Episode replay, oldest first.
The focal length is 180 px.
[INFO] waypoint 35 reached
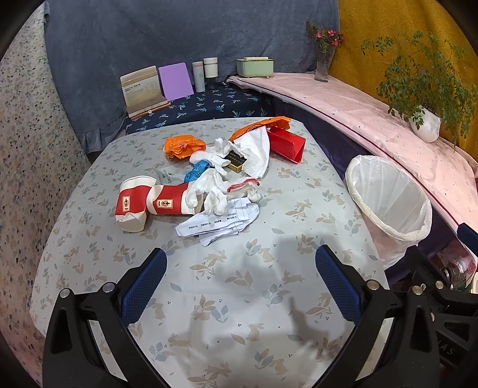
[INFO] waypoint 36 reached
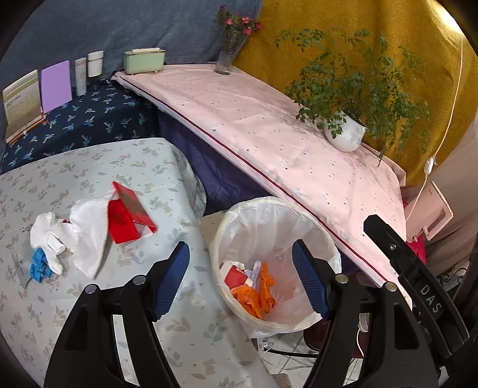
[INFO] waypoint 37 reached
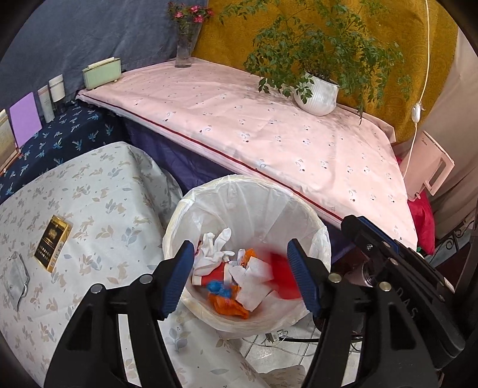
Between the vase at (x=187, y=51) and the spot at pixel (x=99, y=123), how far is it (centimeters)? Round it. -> 62
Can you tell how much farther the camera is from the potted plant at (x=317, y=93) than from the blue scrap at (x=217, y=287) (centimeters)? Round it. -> 18
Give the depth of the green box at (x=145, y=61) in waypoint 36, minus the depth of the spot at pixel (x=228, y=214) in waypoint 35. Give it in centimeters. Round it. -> 31
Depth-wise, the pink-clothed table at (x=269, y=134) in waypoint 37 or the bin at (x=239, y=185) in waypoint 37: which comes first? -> bin
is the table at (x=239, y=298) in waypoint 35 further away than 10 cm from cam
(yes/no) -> Yes.
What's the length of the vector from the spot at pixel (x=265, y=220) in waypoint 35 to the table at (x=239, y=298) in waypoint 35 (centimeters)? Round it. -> 13
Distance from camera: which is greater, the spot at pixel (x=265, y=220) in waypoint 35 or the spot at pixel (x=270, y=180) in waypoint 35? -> spot at pixel (x=270, y=180) in waypoint 35
